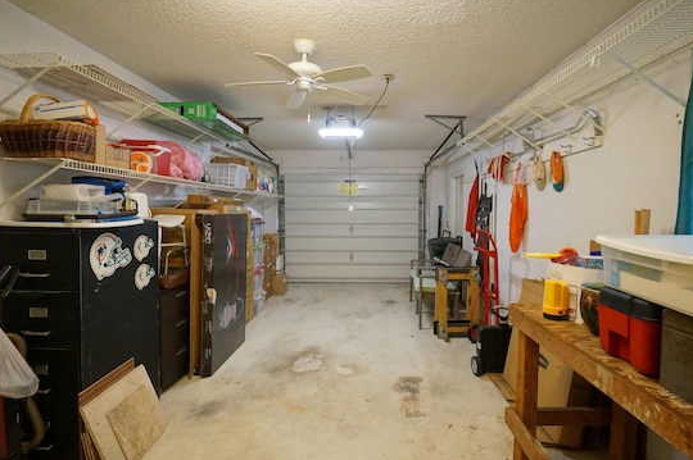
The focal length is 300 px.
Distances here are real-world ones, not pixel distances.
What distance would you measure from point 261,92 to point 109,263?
2042mm

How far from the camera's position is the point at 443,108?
3357 mm

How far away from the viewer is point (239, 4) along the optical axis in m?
1.67

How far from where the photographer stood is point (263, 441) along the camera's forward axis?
6.29ft

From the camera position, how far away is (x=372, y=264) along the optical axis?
6113mm

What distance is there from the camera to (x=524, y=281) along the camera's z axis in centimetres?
244

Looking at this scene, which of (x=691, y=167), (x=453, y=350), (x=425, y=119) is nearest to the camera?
(x=691, y=167)

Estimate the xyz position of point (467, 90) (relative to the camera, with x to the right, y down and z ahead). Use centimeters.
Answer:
(119, -137, 282)

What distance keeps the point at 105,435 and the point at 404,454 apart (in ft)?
5.46

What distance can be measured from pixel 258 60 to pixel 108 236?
5.29 feet

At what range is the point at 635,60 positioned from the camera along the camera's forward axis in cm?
156

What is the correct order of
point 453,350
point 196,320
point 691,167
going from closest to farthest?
point 691,167, point 196,320, point 453,350

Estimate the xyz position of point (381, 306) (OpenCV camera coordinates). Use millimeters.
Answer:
(561, 1171, 4584)

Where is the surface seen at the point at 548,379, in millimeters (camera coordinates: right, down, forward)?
(1350, 992, 1946)

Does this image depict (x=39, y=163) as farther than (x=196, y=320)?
No

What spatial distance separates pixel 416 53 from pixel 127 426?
3.05 m

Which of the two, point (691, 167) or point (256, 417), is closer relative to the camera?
point (691, 167)

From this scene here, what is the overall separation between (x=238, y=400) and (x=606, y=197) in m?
2.96

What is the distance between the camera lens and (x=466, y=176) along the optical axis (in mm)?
4709

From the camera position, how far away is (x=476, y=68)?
2.37m

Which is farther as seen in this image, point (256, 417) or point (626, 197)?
point (256, 417)

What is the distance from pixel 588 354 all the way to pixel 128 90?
293 centimetres

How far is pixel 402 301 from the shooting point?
4830 mm
